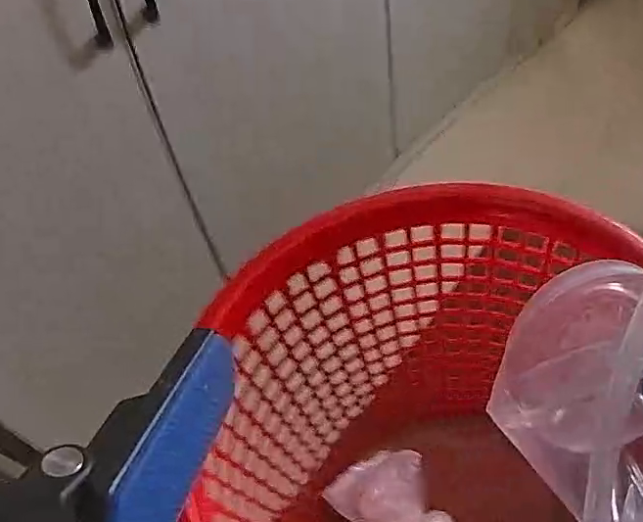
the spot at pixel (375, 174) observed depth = 41.4 in.
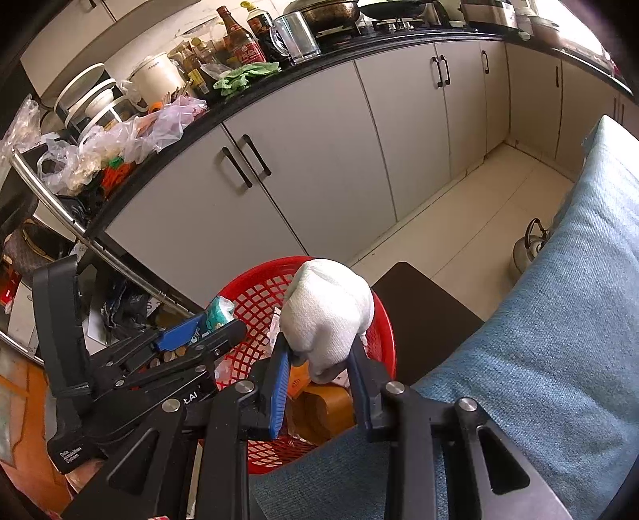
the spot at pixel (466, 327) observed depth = 11.7 in.
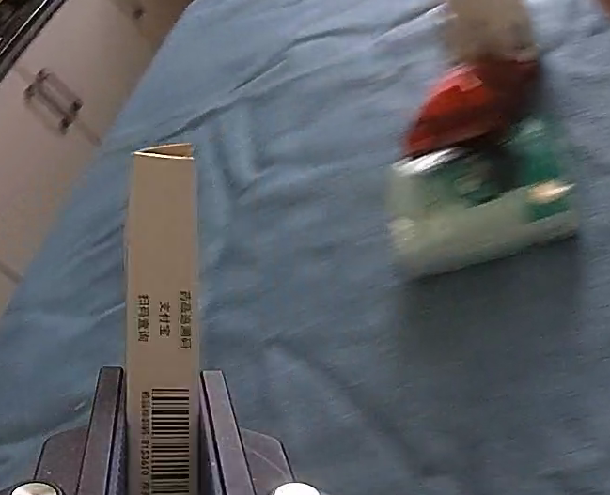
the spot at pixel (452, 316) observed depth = 8.6 in.
